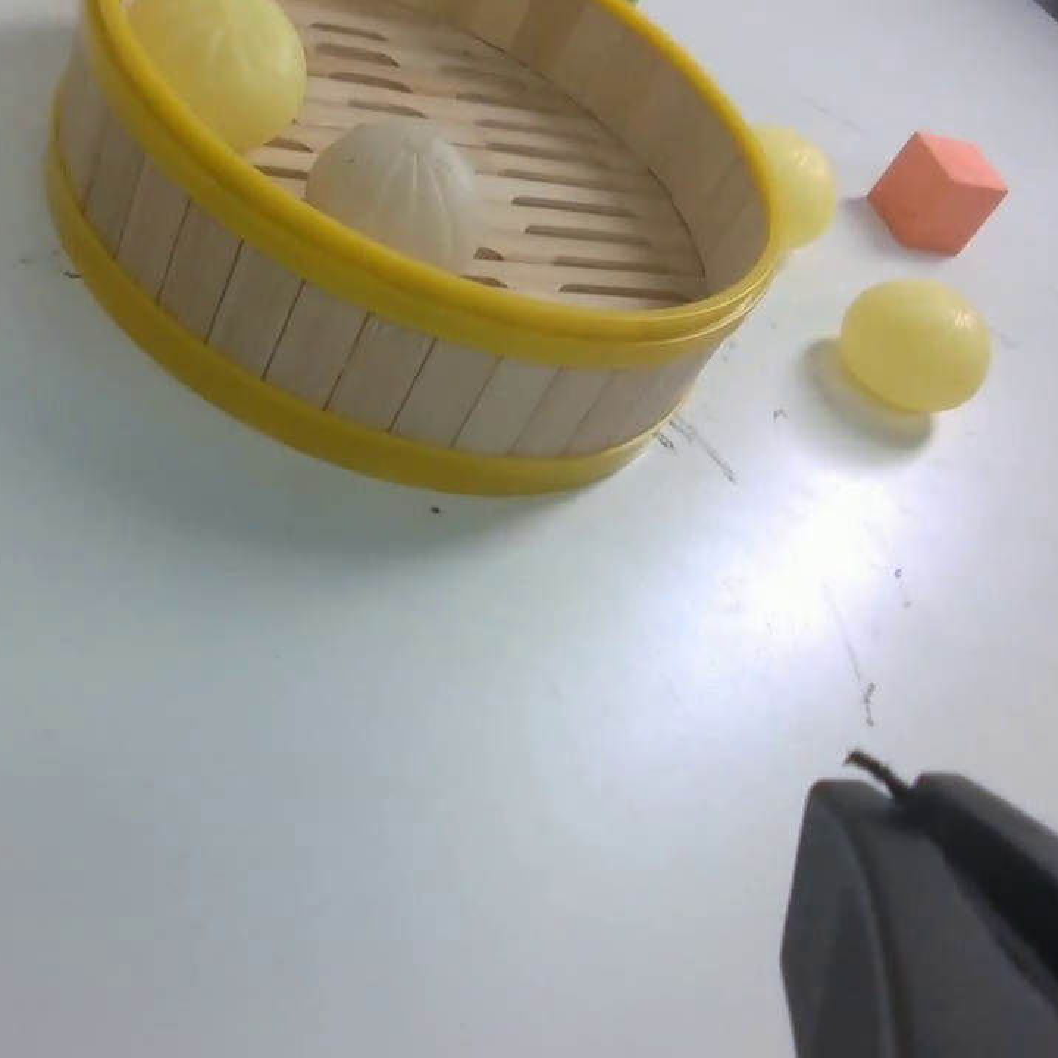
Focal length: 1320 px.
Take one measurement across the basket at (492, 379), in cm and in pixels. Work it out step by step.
Actual size ≈ 21.6 cm
Edge pixels: (66, 246), (776, 246)
Size in the image = 776 - 66 = 710 px
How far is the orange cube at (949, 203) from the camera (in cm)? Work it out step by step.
Actual size ≈ 4.6 cm
Edge pixels: (895, 160), (979, 227)
Size in the image = √((979 - 895)² + (227 - 160)²) = 107 px
Depth = focal length · actual size / size in the image = 1320 · 4.6 / 107 = 56.7 cm
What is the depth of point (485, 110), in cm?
47.5
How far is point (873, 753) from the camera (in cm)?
37.7
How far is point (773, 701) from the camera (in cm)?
37.5
